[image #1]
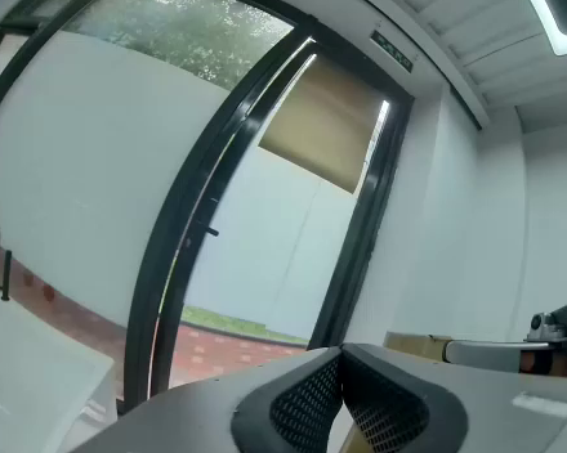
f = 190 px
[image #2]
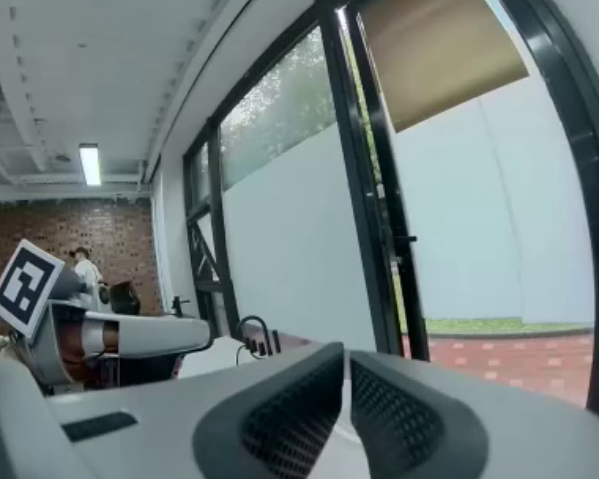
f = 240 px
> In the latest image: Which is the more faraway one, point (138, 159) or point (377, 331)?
Point (138, 159) is farther.
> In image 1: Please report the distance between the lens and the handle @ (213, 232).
33.2 inches or so.
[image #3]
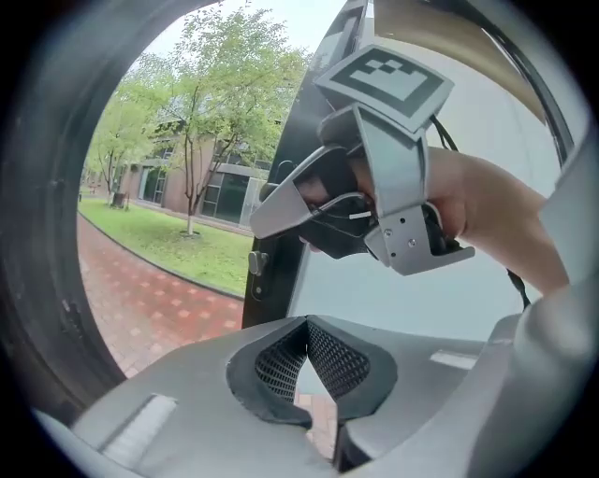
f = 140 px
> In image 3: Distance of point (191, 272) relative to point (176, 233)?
Around 84.6 inches, point to point.
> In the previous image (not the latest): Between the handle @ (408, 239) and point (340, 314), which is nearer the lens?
The handle @ (408, 239) sits closer.
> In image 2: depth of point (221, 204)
Maybe 90.0 inches.
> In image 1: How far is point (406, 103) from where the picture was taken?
The camera is 42.8 inches from point (406, 103).
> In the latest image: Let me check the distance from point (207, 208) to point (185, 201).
I'd say 75.5 inches.
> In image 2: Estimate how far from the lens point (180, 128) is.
Maybe 94.5 inches.
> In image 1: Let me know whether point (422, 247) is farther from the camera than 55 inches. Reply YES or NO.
NO.
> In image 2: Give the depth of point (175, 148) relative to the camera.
Close to 111.4 inches.
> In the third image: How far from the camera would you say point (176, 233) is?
119.3 inches or so.
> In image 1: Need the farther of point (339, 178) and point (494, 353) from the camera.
I'd go with point (339, 178).
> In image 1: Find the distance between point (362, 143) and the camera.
Close to 40.7 inches.
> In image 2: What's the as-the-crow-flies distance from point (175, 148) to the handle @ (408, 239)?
Best guess: 120.4 inches.
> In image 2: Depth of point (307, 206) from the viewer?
Around 51.1 inches.
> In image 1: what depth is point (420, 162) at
Point (420, 162) sits about 33.4 inches away.
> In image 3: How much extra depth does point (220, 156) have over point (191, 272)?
by 52.8 inches
